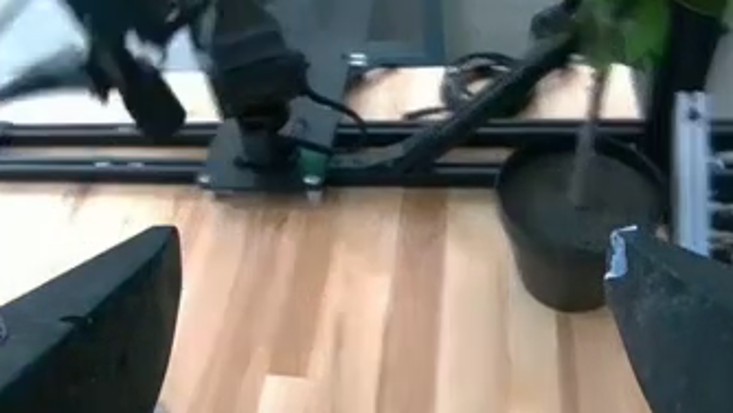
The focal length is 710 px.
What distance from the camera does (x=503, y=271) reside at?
61.2 centimetres

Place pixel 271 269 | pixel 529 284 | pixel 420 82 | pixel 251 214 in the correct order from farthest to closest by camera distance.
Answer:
1. pixel 420 82
2. pixel 251 214
3. pixel 271 269
4. pixel 529 284

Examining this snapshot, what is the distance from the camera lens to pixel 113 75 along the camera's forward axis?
372 mm

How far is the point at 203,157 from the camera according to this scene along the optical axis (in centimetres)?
74.7

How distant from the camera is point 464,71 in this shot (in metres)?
0.76

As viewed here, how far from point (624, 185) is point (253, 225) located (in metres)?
0.33

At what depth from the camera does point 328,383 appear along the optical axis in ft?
1.83

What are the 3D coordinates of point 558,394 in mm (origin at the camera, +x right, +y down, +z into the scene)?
(138, 135, 534)

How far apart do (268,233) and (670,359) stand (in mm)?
590

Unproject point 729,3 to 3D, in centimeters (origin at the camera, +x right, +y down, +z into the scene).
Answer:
(16.0, -9.0, 31.3)

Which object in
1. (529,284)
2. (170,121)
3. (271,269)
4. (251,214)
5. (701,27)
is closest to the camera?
(170,121)

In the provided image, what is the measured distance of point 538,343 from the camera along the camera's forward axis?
56.4 cm

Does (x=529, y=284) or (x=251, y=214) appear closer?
(x=529, y=284)

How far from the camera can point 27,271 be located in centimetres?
67.0

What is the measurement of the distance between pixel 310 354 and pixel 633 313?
0.49m

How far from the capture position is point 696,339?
8.9cm

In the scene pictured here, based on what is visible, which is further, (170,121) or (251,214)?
(251,214)

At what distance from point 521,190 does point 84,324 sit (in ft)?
1.63

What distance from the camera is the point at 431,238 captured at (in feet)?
2.12

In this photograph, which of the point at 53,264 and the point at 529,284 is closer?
the point at 529,284

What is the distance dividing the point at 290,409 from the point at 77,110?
47.7cm

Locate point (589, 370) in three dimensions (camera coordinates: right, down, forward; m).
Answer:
(0.164, 0.120, 0.543)
